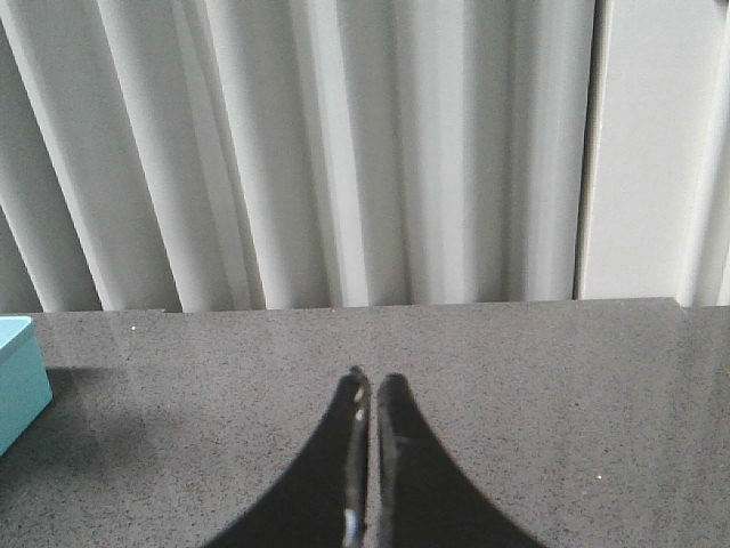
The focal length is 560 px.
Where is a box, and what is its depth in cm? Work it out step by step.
Location: (26, 394)
Edge pixels: (26, 316), (26, 427)
Apparent size = 427 - 316 = 111 px
Physical size ≈ 11.6 cm
Distance from the camera = focal length · physical size / apparent size = 560 · 11.6 / 111 = 58.5 cm
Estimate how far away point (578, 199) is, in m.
0.67
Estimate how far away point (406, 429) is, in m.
0.09
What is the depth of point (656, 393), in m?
0.55
